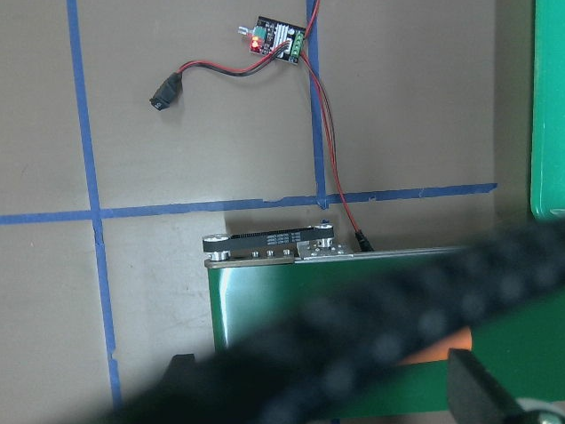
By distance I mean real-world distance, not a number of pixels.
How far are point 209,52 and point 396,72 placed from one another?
192 mm

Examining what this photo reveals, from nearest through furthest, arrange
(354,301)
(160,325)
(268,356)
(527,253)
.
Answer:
1. (268,356)
2. (354,301)
3. (527,253)
4. (160,325)

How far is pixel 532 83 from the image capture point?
42.0 centimetres

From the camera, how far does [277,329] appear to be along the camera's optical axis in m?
0.16

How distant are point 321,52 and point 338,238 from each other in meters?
0.19

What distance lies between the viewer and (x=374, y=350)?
0.17 meters

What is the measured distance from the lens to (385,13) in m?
0.41

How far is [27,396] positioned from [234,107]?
39.2 centimetres

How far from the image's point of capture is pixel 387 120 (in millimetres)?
425

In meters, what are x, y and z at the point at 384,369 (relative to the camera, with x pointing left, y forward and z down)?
(-0.043, 0.172, 0.066)

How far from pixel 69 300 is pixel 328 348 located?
1.244ft

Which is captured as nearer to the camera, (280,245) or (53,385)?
(280,245)

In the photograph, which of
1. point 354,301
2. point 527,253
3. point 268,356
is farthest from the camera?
point 527,253

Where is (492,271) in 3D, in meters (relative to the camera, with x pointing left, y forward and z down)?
(-0.122, 0.238, 0.035)

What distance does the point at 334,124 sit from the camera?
42.6cm

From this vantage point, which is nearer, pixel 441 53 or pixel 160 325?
pixel 441 53

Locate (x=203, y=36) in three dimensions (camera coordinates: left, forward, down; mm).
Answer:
(79, 417, -178)

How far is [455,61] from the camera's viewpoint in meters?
0.42

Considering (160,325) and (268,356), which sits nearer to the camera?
(268,356)

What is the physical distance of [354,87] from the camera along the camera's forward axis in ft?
1.39

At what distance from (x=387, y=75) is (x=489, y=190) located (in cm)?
16.1

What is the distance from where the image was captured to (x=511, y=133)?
0.43 meters

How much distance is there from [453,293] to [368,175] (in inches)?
9.02
